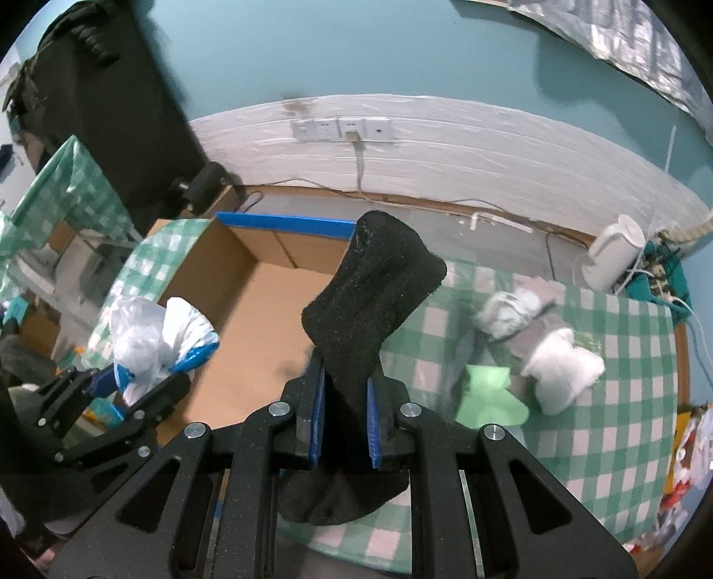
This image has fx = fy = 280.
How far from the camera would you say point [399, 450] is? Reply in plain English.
The image puts point [399, 450] at a depth of 2.6 in.
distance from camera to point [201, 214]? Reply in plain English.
Point [201, 214] is at a depth of 39.5 in.
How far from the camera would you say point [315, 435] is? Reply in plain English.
As far as I can tell, point [315, 435] is 2.9 in from the camera.
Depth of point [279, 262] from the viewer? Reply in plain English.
The distance from the camera to point [279, 262] is 16.3 in.
